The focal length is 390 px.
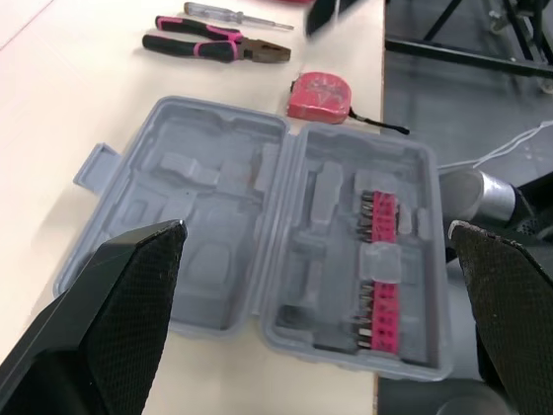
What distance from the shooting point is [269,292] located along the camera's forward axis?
24.9 cm

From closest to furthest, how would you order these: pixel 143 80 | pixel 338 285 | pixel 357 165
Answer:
pixel 338 285 < pixel 357 165 < pixel 143 80

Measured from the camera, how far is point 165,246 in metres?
0.087

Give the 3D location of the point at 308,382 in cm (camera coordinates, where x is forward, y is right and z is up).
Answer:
(23.6, 2.0, -10.7)

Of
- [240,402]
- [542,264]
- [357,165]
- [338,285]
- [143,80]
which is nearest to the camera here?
[542,264]

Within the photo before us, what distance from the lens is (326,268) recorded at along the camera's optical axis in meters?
0.276

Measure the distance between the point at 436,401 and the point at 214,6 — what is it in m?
0.473

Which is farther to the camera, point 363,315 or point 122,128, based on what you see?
point 122,128

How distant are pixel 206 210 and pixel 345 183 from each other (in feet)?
0.377

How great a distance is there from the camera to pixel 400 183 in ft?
1.071

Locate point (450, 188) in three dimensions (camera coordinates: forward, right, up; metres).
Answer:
(0.438, 0.201, 0.022)

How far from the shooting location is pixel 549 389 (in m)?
0.065

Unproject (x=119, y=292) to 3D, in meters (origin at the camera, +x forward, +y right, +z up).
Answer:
(0.065, -0.026, -0.014)

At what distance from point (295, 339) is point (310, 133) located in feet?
0.587

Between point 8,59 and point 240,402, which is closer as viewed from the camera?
point 240,402

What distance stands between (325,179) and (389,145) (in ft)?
0.238

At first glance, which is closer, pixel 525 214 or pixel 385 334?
pixel 385 334

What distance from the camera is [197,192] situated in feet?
0.992

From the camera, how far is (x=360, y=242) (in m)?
0.288

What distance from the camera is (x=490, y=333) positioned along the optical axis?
83 mm

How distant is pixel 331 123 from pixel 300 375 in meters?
0.233

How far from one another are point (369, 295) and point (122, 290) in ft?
0.727

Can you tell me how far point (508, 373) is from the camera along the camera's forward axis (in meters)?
0.076
